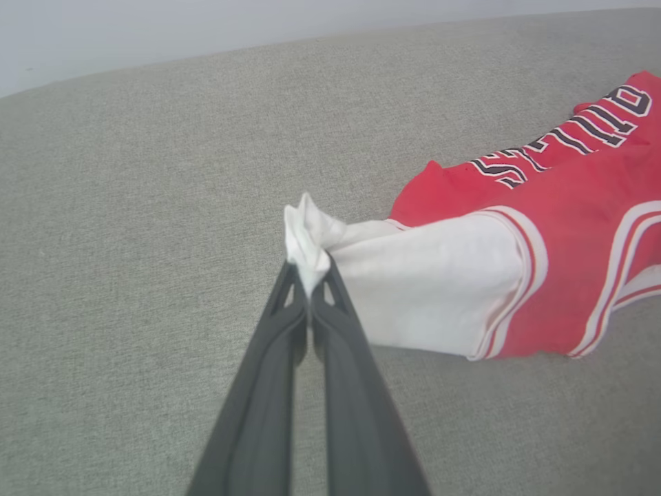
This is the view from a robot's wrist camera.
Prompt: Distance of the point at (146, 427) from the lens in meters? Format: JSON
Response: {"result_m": 0.193}

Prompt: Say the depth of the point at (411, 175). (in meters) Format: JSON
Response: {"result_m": 0.273}

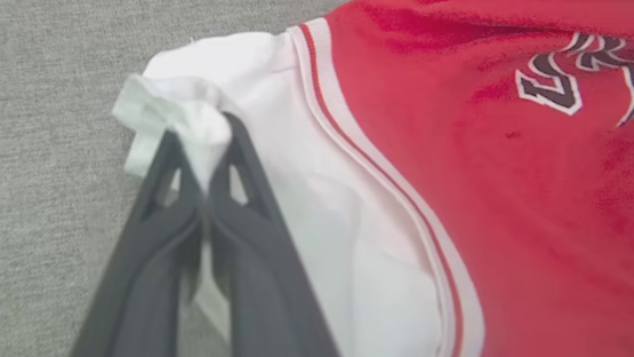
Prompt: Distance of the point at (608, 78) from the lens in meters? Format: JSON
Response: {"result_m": 0.243}

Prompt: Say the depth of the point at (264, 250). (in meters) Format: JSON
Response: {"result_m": 0.074}

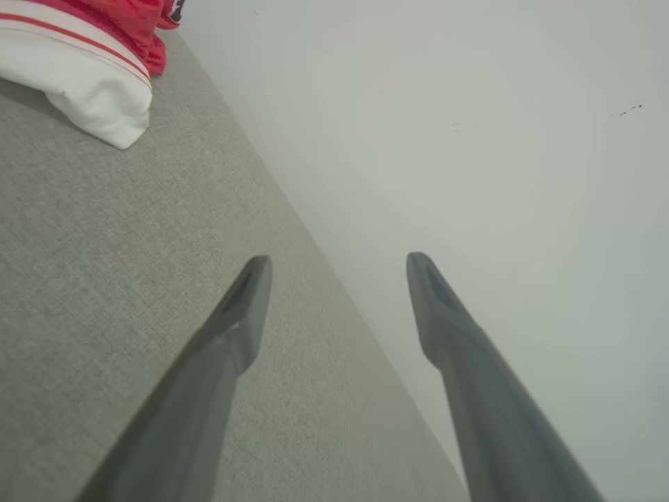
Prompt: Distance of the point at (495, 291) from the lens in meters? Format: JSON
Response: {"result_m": 0.677}

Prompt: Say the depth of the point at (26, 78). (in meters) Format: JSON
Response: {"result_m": 0.172}

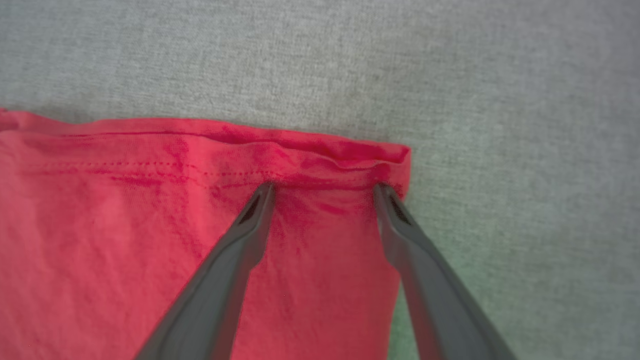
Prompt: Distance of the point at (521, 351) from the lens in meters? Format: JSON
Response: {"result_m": 0.101}

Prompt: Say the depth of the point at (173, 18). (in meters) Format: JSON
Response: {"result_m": 0.122}

